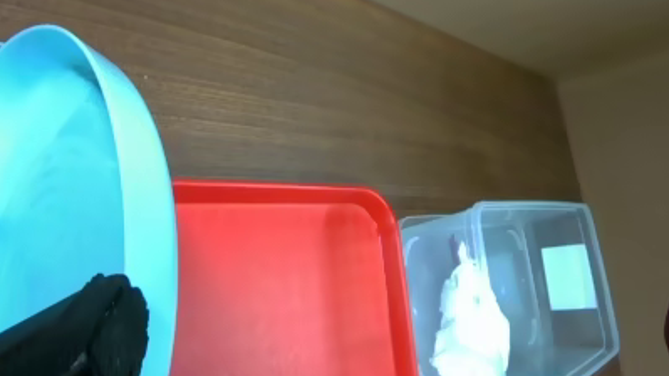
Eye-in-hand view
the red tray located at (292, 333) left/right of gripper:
Left.
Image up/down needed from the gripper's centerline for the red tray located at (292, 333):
Down.
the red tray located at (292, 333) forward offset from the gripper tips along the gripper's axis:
0.218 meters.
